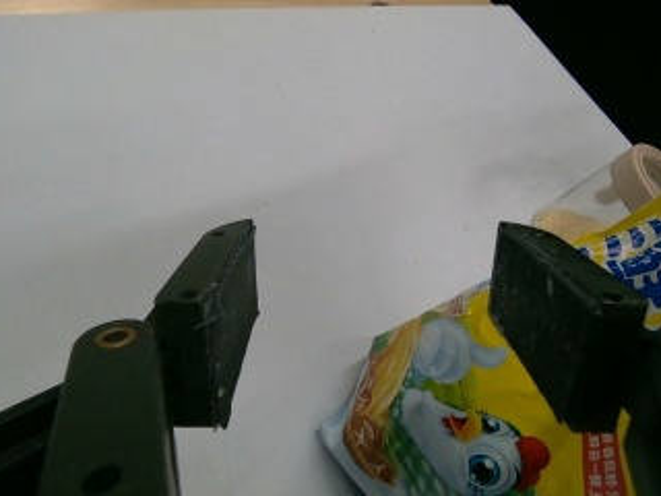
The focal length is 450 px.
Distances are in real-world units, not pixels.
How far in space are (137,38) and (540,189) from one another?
1.146 feet

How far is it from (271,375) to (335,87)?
23.1 cm

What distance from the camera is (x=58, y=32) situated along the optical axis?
10.15 inches

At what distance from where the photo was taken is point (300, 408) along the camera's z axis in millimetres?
215

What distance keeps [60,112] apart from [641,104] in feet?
2.762

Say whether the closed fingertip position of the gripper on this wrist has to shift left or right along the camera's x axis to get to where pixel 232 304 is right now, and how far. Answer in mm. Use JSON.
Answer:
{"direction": "left", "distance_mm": 29}

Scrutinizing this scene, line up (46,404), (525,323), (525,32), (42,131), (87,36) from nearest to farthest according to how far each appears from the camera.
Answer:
(46,404) < (525,323) < (42,131) < (87,36) < (525,32)

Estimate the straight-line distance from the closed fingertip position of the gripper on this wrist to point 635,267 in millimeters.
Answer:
89

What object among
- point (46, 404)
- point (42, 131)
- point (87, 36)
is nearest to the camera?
point (46, 404)

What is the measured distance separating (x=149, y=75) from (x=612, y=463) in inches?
11.49

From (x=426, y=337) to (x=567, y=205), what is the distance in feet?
0.763

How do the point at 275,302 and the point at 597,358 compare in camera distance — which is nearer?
the point at 597,358

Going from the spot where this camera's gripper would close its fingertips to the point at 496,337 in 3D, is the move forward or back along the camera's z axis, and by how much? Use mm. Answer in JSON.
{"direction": "forward", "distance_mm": 51}

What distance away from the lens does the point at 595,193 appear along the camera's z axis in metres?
0.326

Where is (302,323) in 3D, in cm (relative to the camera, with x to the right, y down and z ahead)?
(-1.5, 4.0, 23.8)

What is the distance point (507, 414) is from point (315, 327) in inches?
4.47

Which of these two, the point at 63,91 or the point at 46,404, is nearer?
the point at 46,404

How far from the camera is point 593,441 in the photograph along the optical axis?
0.131 m

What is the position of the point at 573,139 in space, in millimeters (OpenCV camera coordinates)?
(267, -119, 491)

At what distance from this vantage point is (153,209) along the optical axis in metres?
0.231

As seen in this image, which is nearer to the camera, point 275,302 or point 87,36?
point 275,302

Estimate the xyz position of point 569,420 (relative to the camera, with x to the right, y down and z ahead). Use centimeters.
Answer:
(4.2, 3.0, 7.8)

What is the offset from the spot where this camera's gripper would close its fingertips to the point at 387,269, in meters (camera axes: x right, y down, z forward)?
(0.026, 0.012, 0.170)

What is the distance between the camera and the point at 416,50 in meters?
0.433

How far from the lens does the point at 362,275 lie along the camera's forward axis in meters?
0.271

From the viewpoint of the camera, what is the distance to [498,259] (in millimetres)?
104

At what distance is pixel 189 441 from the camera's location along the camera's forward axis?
18.6 centimetres
